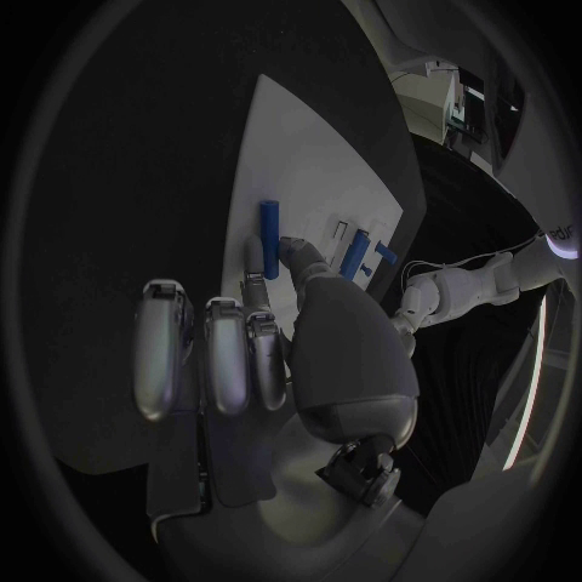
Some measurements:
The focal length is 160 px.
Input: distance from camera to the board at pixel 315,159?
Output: About 0.124 metres from the camera.
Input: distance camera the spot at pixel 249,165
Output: The depth is 0.097 metres.
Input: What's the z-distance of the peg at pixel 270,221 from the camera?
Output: Roughly 0.119 metres from the viewpoint.
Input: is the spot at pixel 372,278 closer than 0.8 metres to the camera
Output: yes
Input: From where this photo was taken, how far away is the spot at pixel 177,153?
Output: About 0.069 metres.
